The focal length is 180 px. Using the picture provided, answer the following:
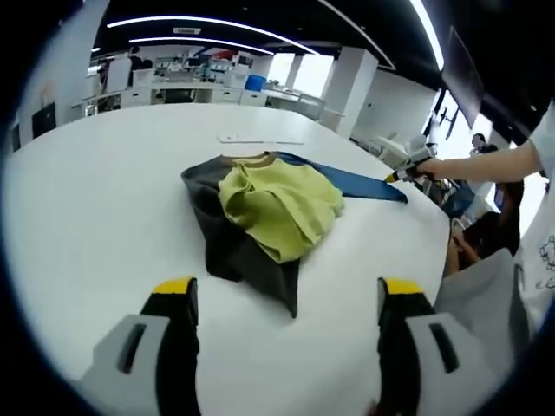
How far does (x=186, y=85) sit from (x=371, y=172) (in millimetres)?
2447

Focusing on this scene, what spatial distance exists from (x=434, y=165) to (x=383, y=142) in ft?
6.736

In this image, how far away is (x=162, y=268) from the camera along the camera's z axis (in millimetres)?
157

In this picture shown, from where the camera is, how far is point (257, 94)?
2.200 m

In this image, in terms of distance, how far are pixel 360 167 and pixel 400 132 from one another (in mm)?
4746

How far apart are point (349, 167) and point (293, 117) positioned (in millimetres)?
629

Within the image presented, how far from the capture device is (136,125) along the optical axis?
43.1 centimetres

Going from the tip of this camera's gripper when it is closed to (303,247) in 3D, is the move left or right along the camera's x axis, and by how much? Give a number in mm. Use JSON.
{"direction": "right", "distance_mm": 25}

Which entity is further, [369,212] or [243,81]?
[243,81]

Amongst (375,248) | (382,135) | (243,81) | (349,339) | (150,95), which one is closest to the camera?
(349,339)

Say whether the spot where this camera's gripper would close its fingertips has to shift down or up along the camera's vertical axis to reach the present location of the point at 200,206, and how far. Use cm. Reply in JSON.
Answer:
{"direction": "up", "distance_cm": 4.7}

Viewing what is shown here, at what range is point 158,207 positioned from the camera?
0.219m

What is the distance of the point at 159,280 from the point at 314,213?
20.6 cm

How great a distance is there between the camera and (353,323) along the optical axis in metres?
0.166

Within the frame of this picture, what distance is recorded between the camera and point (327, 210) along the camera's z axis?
272mm

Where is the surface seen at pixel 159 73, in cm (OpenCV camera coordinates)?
(-339.3, -350.5, 306.6)

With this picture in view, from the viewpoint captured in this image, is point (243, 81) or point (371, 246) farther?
point (243, 81)

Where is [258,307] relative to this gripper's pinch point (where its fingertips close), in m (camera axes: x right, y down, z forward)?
(-0.024, 0.054, 0.038)

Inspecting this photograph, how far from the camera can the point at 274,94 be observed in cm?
255.9

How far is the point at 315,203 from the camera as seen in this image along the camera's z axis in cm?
25.6

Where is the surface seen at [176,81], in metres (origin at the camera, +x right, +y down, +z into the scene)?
(-1.934, -2.178, 2.278)

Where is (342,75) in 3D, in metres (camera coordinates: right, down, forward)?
(1.425, -3.188, 3.601)

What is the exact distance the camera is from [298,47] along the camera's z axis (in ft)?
15.877

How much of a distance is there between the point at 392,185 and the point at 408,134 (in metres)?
4.658

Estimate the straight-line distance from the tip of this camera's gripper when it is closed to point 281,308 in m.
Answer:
0.072

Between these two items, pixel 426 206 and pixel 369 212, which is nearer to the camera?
pixel 369 212

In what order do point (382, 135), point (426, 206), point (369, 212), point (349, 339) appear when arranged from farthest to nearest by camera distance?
point (382, 135) → point (426, 206) → point (369, 212) → point (349, 339)
